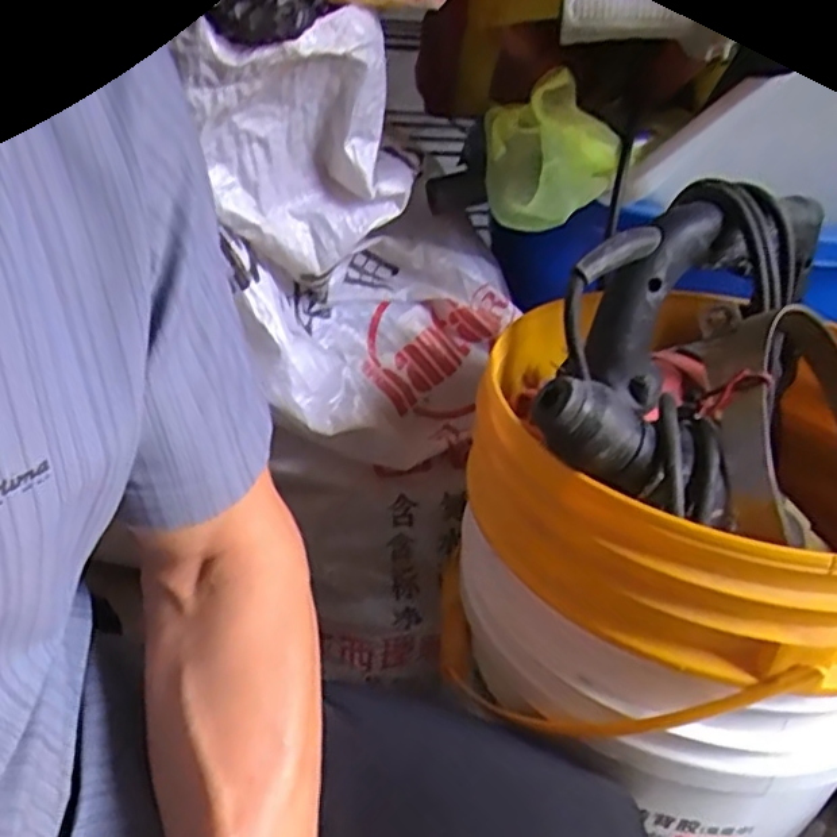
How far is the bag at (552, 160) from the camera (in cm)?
58.1
